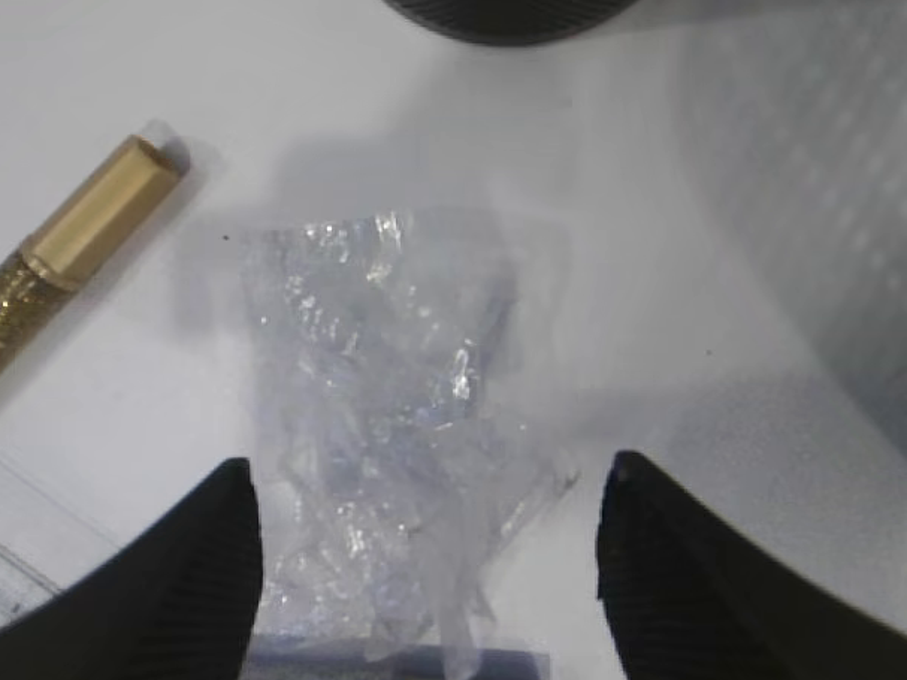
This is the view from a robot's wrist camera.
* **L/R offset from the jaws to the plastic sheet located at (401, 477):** Left by 0.5 centimeters
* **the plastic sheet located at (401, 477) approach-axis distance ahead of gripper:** 3.1 centimeters
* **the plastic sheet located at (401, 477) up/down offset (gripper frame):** Down by 2.3 centimeters
